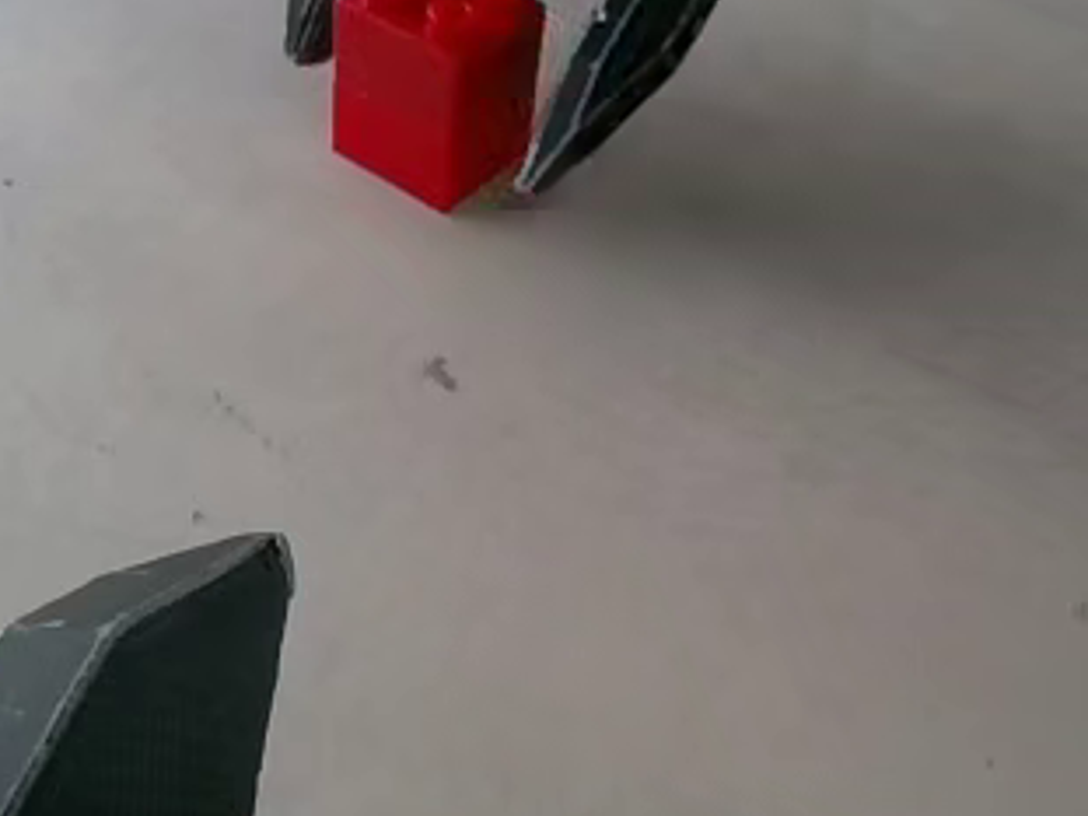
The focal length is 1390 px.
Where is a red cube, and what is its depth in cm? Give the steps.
Pixel: (442, 36)
Opposite edges: (337, 62), (531, 86)
Apparent size = √((531 - 337)² + (86 - 62)²) = 195 px
Real size ≈ 3.9 cm
Depth = focal length · real size / apparent size = 1390 · 3.9 / 195 = 27.8 cm
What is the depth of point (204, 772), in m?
0.084
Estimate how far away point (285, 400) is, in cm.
24.9
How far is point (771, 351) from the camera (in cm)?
27.6
